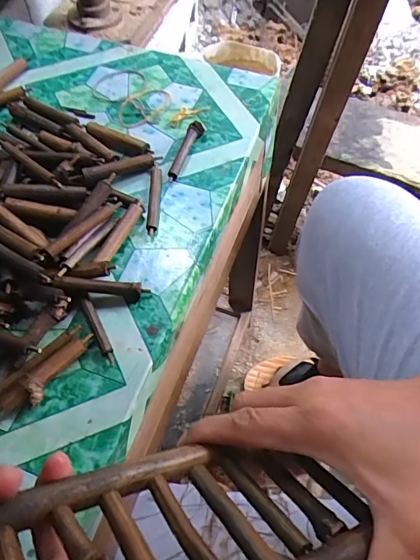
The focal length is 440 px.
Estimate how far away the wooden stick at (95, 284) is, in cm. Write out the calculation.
Opposite edges: (42, 280), (150, 291)
True size ≈ 7.9 cm
Apparent size = √((150 − 42)² + (291 − 280)²) = 109 px
Depth = focal length × true size ÷ apparent size = 440 × 7.9 ÷ 109 = 31.9 cm
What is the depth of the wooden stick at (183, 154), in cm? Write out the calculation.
Opposite edges: (199, 122), (171, 179)
True size ≈ 5.8 cm
Apparent size = √((199 − 171)² + (179 − 122)²) = 64 px
Depth = focal length × true size ÷ apparent size = 440 × 5.8 ÷ 64 = 39.9 cm
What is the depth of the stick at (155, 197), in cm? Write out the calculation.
Opposite edges: (157, 166), (151, 237)
True size ≈ 6.1 cm
Apparent size = √((157 − 151)² + (237 − 166)²) = 71 px
Depth = focal length × true size ÷ apparent size = 440 × 6.1 ÷ 71 = 37.8 cm
